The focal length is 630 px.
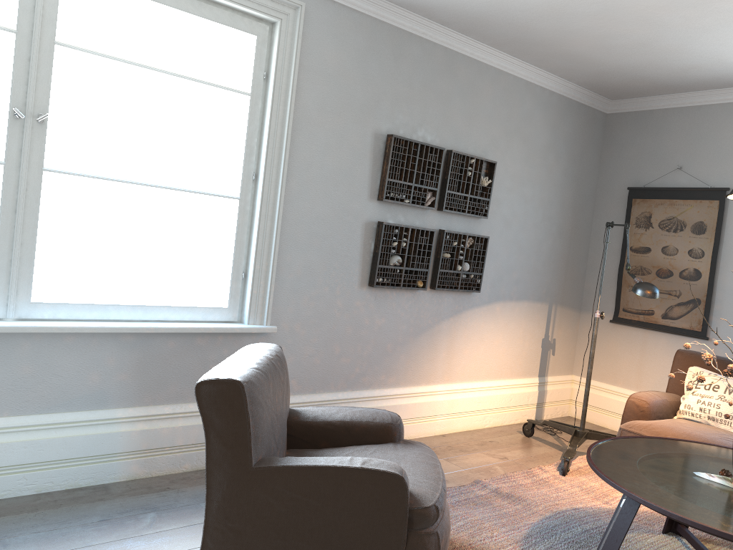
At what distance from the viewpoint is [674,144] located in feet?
16.5

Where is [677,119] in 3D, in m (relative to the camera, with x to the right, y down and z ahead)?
(2.46, -1.20, 5.03)

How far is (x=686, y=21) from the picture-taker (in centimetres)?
356

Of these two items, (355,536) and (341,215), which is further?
(341,215)

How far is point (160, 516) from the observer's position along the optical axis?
2.79m

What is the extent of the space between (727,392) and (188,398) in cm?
318

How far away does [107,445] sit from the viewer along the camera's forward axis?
3.05m

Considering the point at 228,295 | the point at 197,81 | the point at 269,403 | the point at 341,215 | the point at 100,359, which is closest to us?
the point at 269,403

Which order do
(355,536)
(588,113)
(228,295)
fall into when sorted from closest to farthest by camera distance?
(355,536)
(228,295)
(588,113)

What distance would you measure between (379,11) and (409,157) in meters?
0.89

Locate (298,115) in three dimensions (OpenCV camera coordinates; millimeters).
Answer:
(-384, -872, 3566)

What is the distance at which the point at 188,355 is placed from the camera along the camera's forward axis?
3307 millimetres

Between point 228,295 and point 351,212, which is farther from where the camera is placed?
point 351,212

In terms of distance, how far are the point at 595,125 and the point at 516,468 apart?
9.95ft

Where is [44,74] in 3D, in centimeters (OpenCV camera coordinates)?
(-141, -86, 278)

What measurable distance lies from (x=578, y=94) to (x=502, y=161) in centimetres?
105

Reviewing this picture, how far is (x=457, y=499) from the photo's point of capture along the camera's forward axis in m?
3.30

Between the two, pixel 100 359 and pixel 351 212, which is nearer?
pixel 100 359

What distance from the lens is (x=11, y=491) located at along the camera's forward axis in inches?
110

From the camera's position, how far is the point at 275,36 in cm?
343

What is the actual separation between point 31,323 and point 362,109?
216 centimetres

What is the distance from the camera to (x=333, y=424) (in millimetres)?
2775

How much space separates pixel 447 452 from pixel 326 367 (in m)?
1.01
